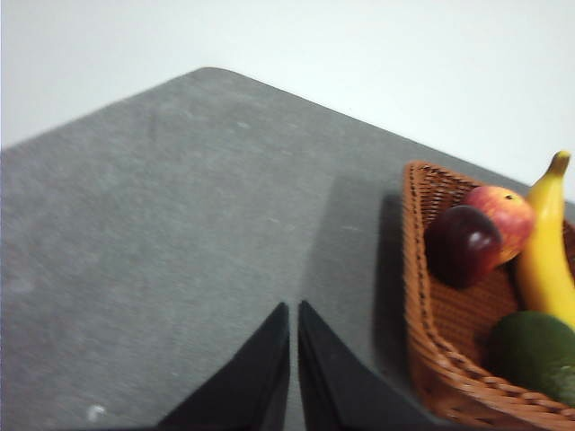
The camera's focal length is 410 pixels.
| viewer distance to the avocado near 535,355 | 24.5 cm |
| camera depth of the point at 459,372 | 21.5 cm |
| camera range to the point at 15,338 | 21.3 cm |
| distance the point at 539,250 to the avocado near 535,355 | 16.0 cm |
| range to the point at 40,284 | 24.4 cm |
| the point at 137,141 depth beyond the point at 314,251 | 5.8 cm |
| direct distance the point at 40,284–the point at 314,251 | 20.3 cm |
